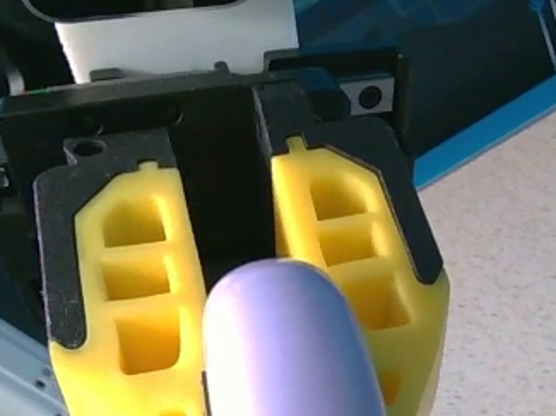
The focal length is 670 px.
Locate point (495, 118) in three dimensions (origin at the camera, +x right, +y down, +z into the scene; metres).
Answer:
(0.266, -0.109, 0.813)

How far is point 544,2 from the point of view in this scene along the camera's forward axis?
773mm

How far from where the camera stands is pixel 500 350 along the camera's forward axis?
556 millimetres

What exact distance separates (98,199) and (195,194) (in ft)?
0.118

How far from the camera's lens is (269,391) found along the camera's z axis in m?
0.081

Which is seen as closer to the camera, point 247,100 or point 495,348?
point 247,100

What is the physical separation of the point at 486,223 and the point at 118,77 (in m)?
0.581

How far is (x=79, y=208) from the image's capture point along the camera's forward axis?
0.122 m

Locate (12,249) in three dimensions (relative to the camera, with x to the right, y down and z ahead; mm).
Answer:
(-61, 10, 159)

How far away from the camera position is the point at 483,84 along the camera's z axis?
80.9 cm

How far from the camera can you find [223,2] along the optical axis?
0.130 metres

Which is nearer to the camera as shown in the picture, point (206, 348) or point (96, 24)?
point (206, 348)

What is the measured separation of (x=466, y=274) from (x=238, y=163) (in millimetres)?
528

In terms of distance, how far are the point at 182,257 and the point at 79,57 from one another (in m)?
0.062

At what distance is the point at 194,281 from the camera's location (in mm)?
114

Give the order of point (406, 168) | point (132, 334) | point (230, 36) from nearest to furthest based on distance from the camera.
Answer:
point (132, 334)
point (406, 168)
point (230, 36)

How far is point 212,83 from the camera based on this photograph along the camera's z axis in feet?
0.479

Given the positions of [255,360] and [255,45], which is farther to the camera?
[255,45]

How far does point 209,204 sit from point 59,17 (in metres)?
0.052

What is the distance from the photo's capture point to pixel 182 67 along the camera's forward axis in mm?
158

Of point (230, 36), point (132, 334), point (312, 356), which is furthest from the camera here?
point (230, 36)

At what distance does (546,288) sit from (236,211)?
1.616 feet

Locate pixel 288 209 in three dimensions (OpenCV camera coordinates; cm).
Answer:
(0.2, 0.0, 12.4)
